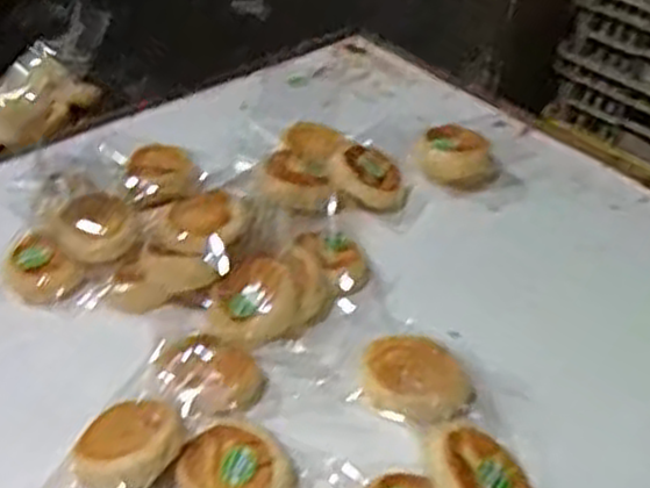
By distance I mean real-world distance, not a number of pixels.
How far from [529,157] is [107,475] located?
779mm

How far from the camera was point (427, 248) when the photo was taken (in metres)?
1.110

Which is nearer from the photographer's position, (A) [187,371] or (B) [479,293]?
(A) [187,371]

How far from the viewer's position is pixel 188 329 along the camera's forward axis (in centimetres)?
92.0

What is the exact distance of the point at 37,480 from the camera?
30.55 inches

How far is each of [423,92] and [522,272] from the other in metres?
0.447

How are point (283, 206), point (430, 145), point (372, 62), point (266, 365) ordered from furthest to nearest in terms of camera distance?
point (372, 62) > point (430, 145) > point (283, 206) > point (266, 365)

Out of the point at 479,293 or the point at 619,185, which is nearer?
the point at 479,293

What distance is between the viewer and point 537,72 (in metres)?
1.617

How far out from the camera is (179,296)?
950 mm

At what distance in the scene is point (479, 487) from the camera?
769 mm

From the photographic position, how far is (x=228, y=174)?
1089 millimetres

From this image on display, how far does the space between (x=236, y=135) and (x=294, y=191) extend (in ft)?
1.048

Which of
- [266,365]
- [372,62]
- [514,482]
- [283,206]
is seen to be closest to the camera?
[514,482]

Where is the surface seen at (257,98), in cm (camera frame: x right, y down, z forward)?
(-10.7, -23.0, 137.6)

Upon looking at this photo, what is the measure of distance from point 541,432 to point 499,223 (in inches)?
12.69

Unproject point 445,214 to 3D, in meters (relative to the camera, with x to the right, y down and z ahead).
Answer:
(0.147, -0.039, 1.163)

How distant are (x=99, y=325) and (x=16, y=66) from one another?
0.944ft

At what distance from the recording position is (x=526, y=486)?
796mm

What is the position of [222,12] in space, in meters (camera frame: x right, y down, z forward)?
(-0.267, -0.610, 2.271)

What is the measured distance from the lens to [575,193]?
1240 mm

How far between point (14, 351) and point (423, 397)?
41.5 centimetres

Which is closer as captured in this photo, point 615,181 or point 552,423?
point 552,423
